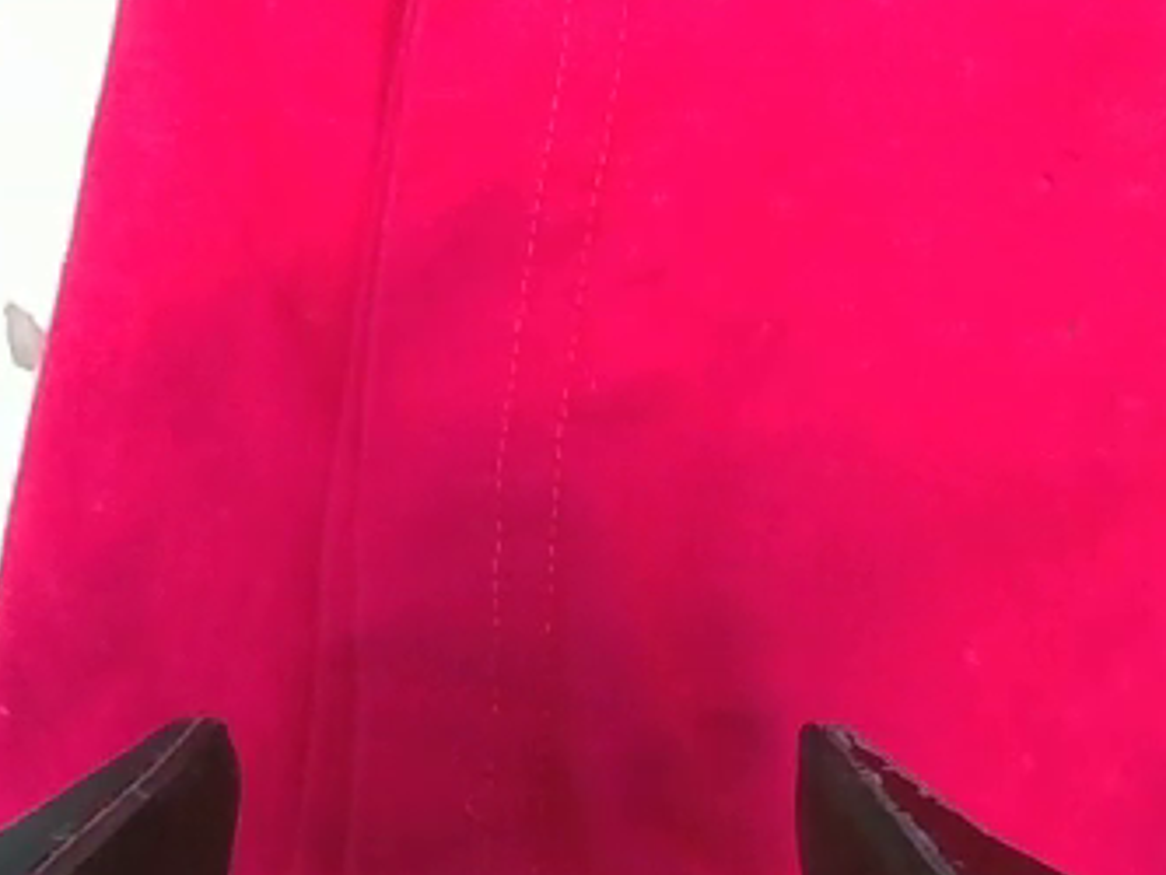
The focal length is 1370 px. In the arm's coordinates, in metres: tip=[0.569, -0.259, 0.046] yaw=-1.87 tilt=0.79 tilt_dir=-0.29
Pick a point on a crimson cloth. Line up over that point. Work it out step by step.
Crimson cloth: pixel (786, 201)
Going straight down, the gripper lands at: (516, 724)
Offset right in the picture: about 0.030 m
Offset up in the picture: about 0.061 m
Picture right, in the arm's axes = (cos(yaw), sin(yaw)) = (cos(-1.87), sin(-1.87)) = (-0.295, -0.956)
Picture up, in the arm's axes = (-sin(yaw), cos(yaw)) = (0.956, -0.295)
Move = offset right * picture right + offset up * picture up = 0.030 * (-0.295, -0.956) + 0.061 * (0.956, -0.295) = (0.049, -0.047) m
Target = tip + move = (0.569, -0.259) + (0.049, -0.047) = (0.618, -0.306) m
Length of the move = sqrt(0.049^2 + (-0.047)^2) = 0.068 m
Lined up before moving (within 0.02 m)? 0.068 >= 0.02, so no
